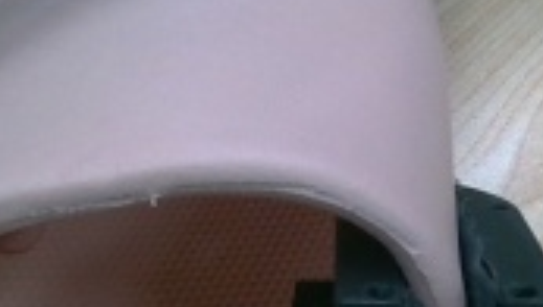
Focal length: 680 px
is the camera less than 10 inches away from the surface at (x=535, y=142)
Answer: Yes
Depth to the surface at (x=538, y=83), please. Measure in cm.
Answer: Estimated at 17.2 centimetres.
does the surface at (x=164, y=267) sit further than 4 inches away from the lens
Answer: Yes
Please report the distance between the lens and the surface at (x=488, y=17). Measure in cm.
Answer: The depth is 18.4 centimetres.
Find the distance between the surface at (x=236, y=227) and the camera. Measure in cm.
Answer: Estimated at 14.9 centimetres.
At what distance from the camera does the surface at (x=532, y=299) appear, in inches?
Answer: I'd say 2.8 inches.
